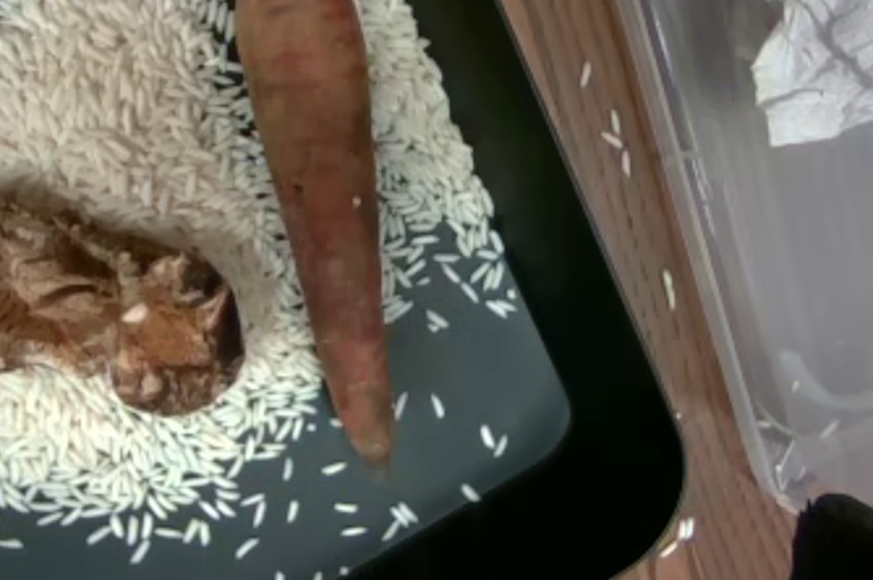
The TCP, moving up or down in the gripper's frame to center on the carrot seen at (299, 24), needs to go 0.033 m up.
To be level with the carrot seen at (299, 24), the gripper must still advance 0.103 m.
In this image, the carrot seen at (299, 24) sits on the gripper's left.
